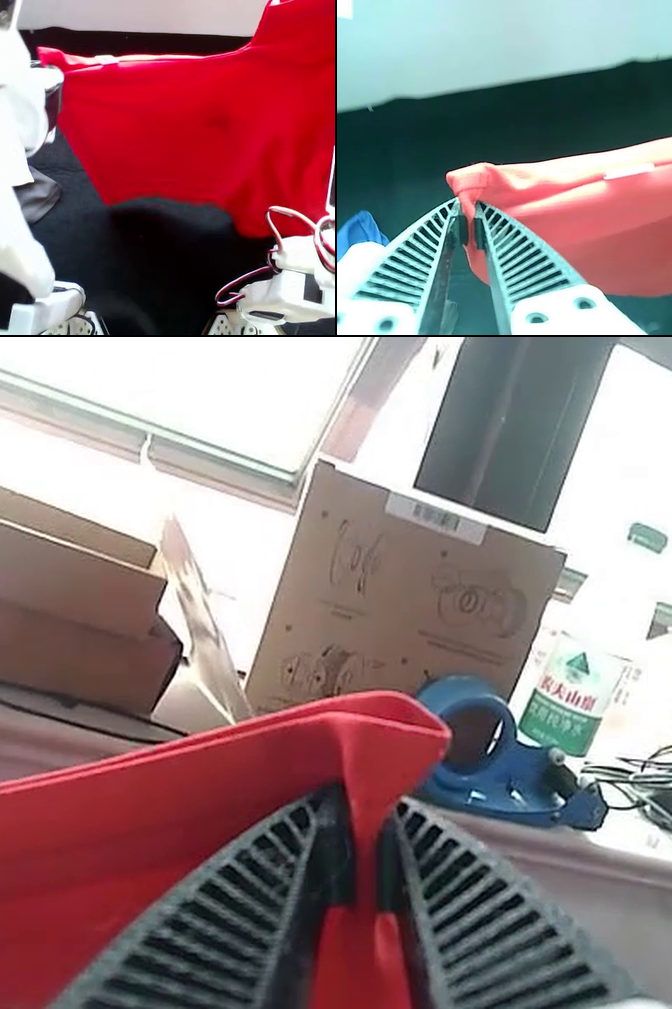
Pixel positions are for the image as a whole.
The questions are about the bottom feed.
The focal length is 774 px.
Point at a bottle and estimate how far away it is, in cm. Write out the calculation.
Pixel: (582, 676)
Edge pixels: (565, 621), (634, 655)
Size in pixels = √((634 - 565)² + (655 - 621)²) = 77 px
Actual size ≈ 5.7 cm
Distance = focal length × actual size / size in pixels = 774 × 5.7 / 77 = 57.3 cm
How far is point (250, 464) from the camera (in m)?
0.89
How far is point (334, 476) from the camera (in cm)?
48.1
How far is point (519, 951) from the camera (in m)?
0.09
